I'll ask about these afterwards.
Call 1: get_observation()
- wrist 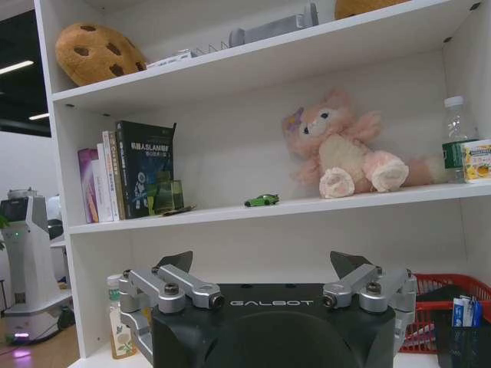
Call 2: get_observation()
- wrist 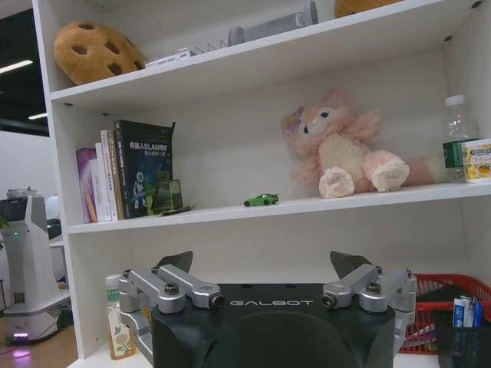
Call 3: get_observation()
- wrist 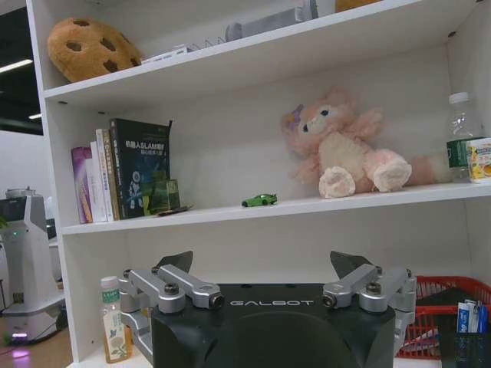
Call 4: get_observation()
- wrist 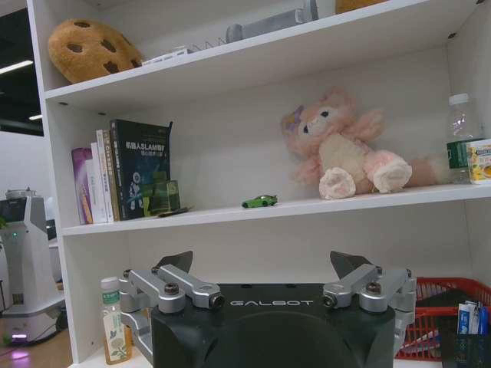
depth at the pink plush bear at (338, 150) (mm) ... 681
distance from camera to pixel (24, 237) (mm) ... 2594
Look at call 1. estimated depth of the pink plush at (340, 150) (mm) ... 700
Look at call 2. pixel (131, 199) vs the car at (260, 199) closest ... car at (260, 199)
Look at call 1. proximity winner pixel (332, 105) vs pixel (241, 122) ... pixel (332, 105)
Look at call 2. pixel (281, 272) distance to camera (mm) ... 863
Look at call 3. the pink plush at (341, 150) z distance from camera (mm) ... 676
